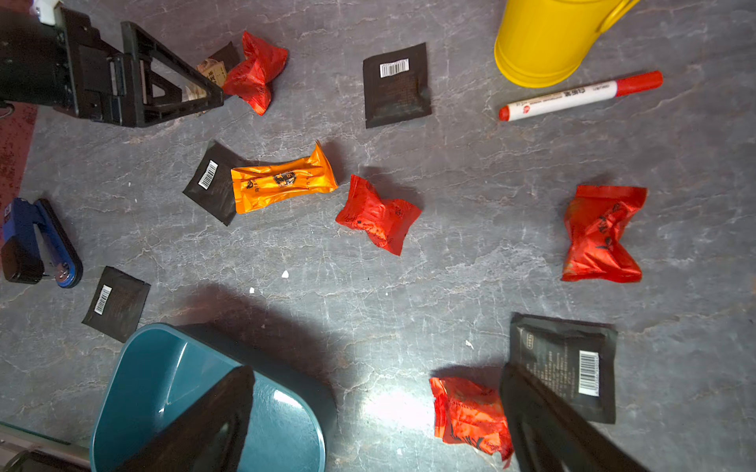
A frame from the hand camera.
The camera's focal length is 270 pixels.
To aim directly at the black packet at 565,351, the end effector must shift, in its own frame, down.
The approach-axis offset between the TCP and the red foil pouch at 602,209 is 16 centimetres.
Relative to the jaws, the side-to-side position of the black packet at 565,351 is 18 centimetres to the right.
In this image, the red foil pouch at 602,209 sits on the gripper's right.
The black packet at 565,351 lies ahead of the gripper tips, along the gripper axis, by 12 centimetres.
